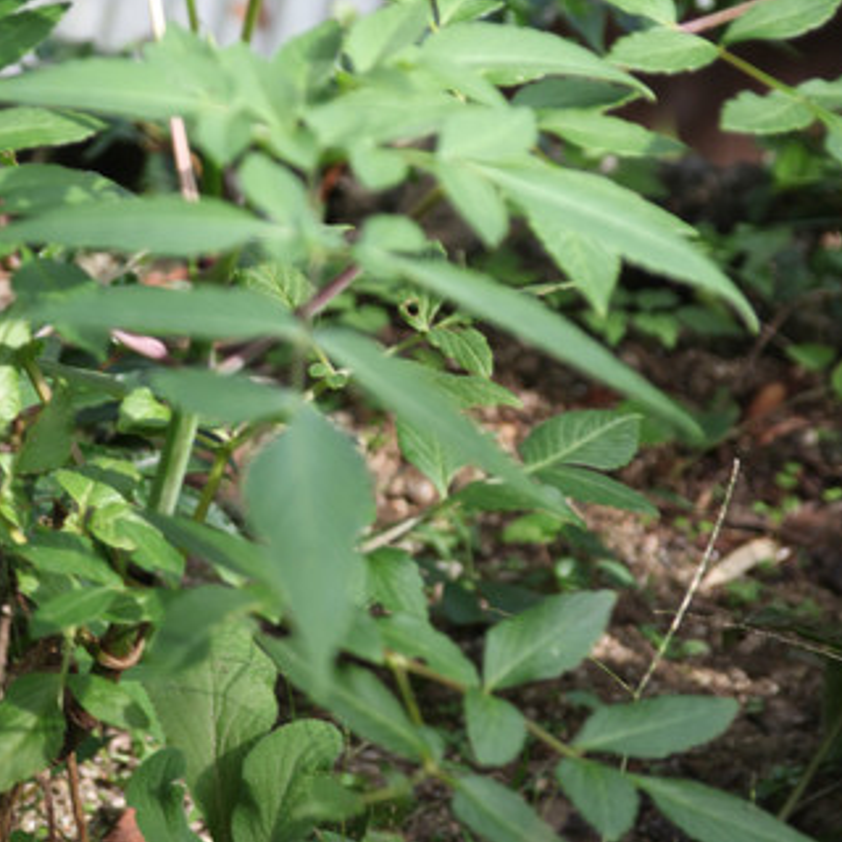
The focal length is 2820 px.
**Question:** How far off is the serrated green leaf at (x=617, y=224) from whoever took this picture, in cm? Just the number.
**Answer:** 89.6

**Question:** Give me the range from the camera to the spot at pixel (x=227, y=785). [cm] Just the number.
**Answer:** 130.2

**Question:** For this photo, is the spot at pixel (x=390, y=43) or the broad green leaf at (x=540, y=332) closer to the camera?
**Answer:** broad green leaf at (x=540, y=332)

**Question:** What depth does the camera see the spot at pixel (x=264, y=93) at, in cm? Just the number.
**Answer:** 91.2

